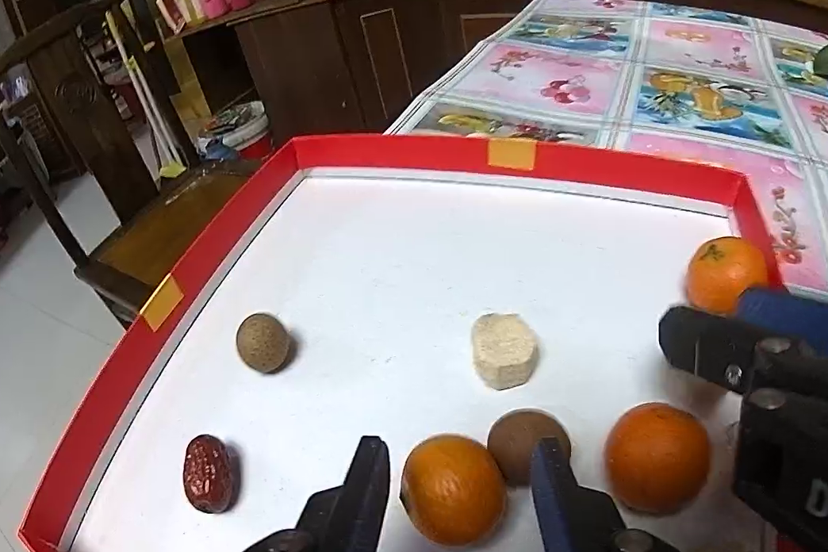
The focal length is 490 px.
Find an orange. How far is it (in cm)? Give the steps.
Location: (454, 488)
Opposite edges: (408, 513), (497, 466)
Apparent size = √((497 − 408)² + (513 − 466)²) = 101 px
Actual size ≈ 2.7 cm
Depth = focal length × actual size ÷ apparent size = 490 × 2.7 ÷ 101 = 13.1 cm
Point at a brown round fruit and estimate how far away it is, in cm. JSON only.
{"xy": [260, 335], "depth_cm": 17.8}
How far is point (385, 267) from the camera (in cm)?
22.3
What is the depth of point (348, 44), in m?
1.25
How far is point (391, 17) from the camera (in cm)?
123.2
